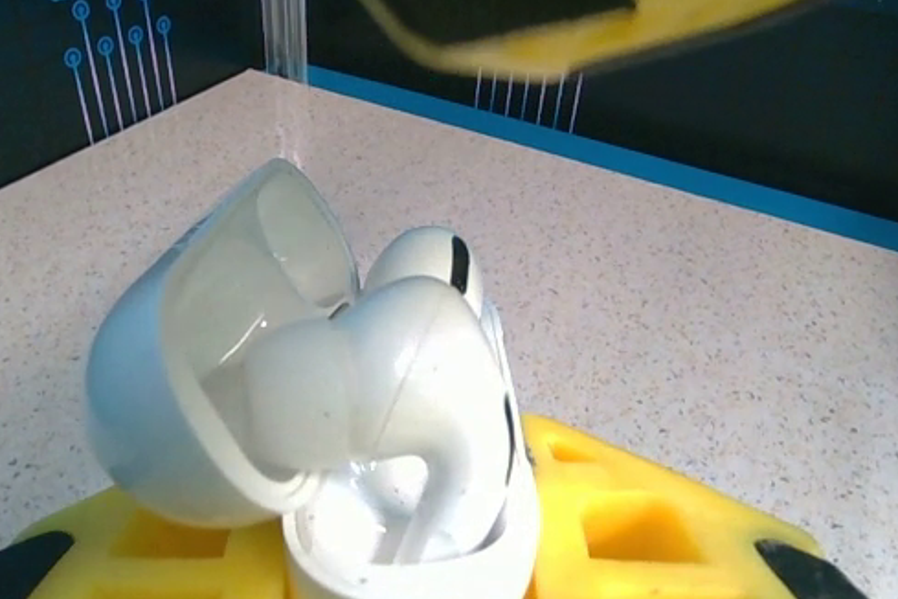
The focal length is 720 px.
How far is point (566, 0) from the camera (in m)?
0.06
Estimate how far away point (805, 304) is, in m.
0.52
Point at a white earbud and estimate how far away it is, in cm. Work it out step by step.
Location: (393, 377)
Endpoints: (300, 470), (504, 386)
Apparent size = √((504 - 300)² + (470 - 386)²) = 221 px
Physical size ≈ 1.9 cm
Distance = focal length × physical size / apparent size = 720 × 1.9 / 221 = 6.2 cm
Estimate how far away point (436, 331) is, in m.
0.06
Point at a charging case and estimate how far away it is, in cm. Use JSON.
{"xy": [267, 261], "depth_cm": 7.4}
